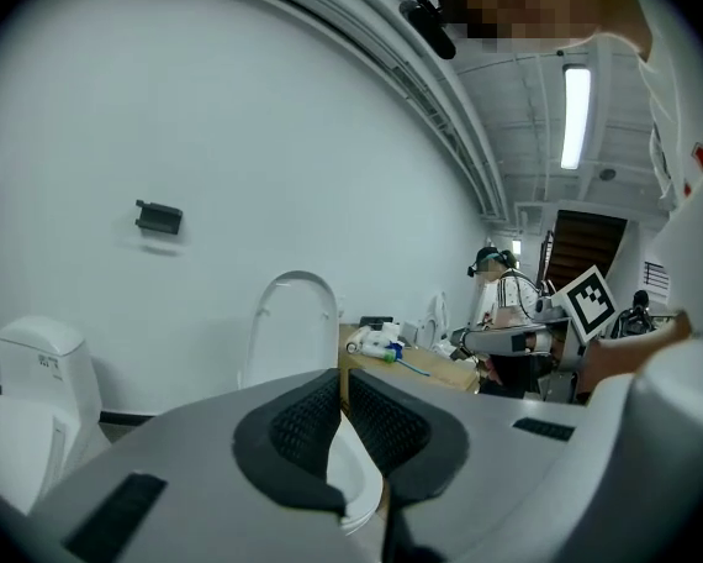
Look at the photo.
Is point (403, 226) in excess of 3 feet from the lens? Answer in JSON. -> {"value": true}
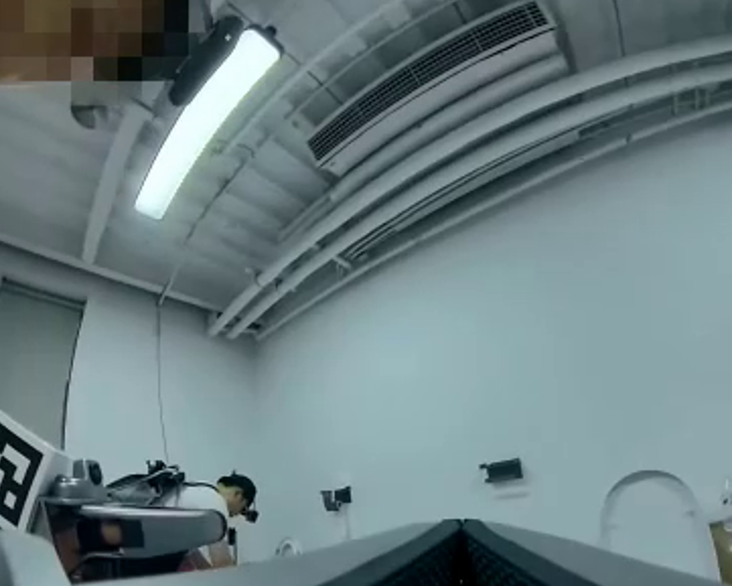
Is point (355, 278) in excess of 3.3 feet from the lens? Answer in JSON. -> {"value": true}
